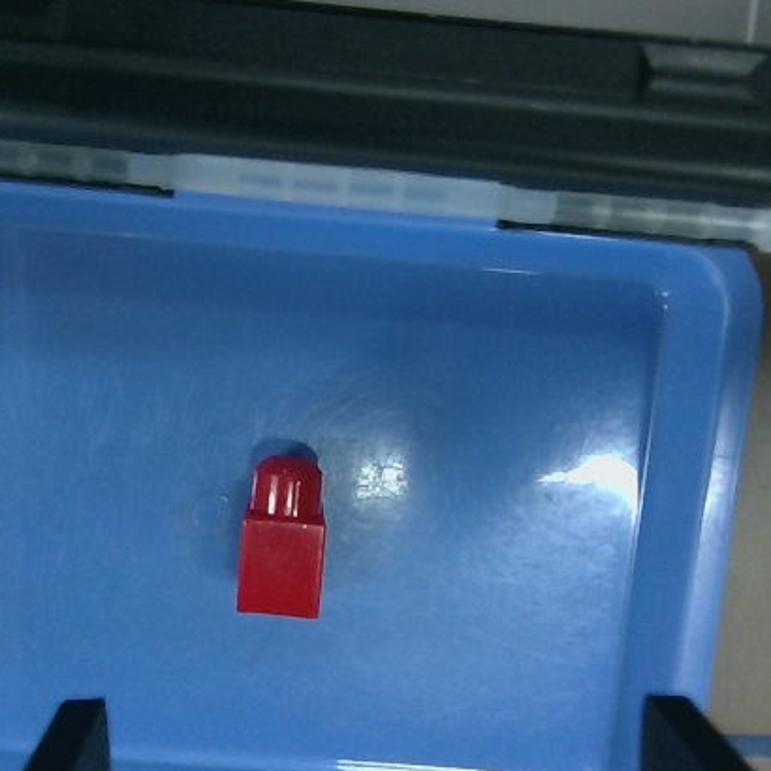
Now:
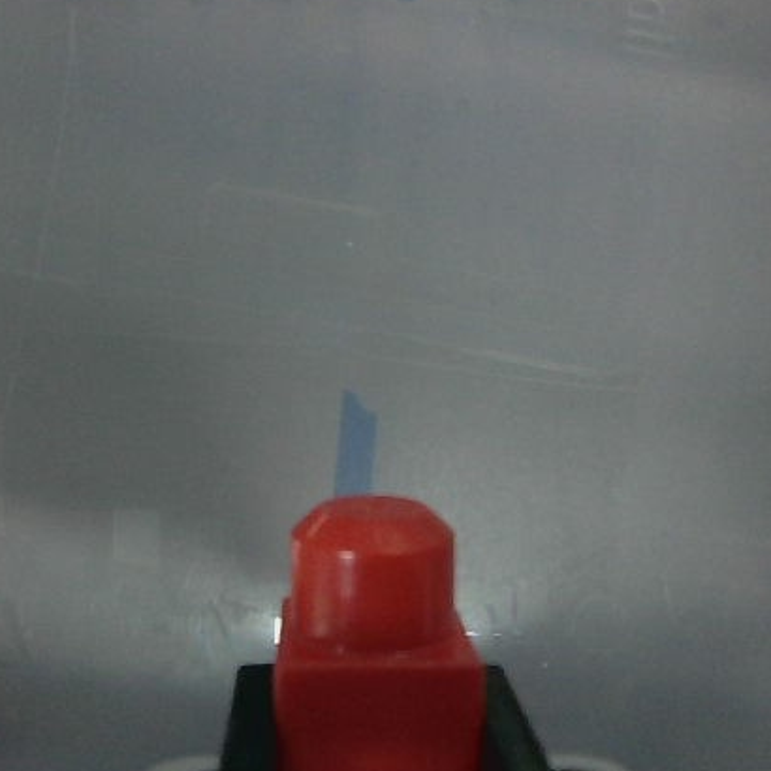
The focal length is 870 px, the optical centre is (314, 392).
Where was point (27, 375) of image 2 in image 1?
out of view
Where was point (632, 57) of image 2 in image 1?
out of view
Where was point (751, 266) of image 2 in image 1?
out of view
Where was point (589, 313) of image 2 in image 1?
out of view
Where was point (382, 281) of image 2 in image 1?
out of view
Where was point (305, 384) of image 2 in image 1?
out of view
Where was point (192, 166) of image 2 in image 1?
out of view
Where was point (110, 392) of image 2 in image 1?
out of view
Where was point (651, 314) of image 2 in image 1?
out of view
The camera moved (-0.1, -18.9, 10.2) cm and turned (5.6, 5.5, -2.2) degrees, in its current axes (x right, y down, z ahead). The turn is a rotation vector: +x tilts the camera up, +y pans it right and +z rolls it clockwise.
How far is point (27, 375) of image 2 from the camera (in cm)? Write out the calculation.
Match in image 1: out of view, so can't triangulate
Estimated depth ≈ 22.4 cm
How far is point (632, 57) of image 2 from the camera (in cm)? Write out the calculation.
Match in image 1: out of view, so can't triangulate
Estimated depth ≈ 24.0 cm
